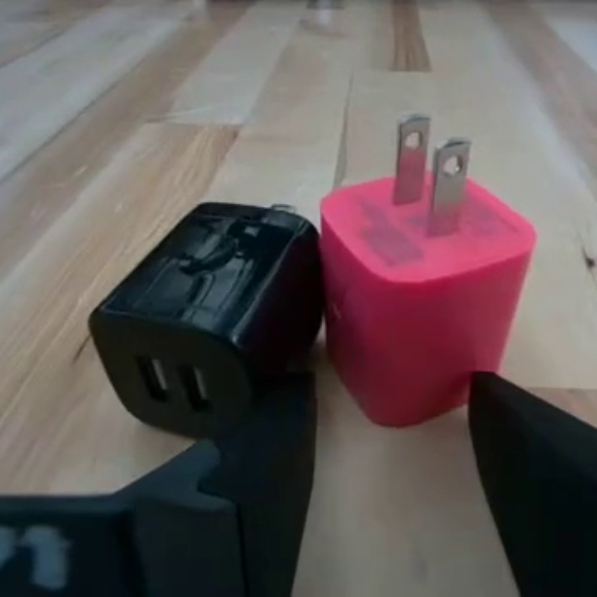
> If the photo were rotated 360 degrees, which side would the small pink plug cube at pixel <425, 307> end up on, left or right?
Right.
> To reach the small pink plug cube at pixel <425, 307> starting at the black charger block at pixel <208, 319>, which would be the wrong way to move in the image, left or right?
Left.
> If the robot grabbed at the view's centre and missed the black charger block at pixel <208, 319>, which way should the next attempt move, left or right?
Left.
